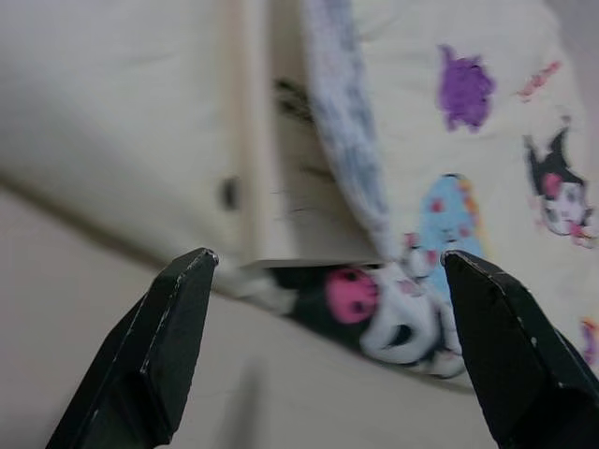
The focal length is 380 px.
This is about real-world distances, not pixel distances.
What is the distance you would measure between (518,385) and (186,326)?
2.72 inches

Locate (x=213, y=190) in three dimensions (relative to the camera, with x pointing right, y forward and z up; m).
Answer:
(-0.044, 0.191, 0.017)

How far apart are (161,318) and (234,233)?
12.9 centimetres

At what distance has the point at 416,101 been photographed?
37.1 cm

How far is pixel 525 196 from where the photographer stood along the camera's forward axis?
496 mm

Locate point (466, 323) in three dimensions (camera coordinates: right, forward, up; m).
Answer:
(0.042, 0.094, -0.025)

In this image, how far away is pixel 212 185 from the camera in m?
0.191

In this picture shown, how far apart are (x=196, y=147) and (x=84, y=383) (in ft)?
0.450

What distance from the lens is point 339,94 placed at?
22.8 cm

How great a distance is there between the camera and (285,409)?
0.739 feet

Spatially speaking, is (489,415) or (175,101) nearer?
(489,415)

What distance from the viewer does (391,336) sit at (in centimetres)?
27.8

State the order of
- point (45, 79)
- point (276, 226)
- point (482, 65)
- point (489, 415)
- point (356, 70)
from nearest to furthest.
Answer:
point (489, 415) → point (45, 79) → point (276, 226) → point (356, 70) → point (482, 65)

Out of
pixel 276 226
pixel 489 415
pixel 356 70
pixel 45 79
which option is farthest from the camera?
pixel 356 70

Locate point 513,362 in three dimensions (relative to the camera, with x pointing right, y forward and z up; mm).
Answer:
(42, 73, -27)

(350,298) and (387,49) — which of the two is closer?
(350,298)

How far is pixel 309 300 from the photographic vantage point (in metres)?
0.244

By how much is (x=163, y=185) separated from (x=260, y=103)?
74 mm

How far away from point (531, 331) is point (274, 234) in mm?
148

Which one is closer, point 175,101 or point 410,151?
point 175,101

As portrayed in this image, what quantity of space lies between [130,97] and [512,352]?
16.4 centimetres

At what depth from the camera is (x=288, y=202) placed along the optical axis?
21.1 cm

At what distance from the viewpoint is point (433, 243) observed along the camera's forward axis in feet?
1.063
